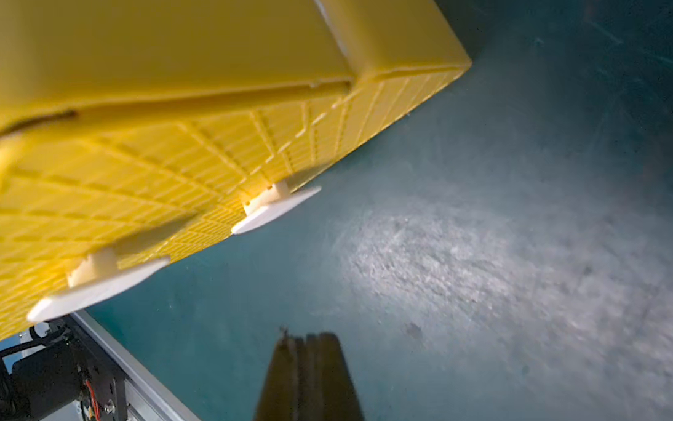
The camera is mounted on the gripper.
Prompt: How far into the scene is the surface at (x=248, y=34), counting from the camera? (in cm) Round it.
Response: 7 cm

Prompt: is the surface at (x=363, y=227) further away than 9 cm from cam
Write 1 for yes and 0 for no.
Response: 1

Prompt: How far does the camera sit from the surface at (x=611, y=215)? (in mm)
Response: 145 mm

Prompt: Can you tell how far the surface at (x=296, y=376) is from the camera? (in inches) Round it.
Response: 3 in

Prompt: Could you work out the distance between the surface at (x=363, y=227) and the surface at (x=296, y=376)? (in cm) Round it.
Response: 12 cm

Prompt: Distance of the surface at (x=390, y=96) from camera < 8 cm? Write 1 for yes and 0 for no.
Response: 0

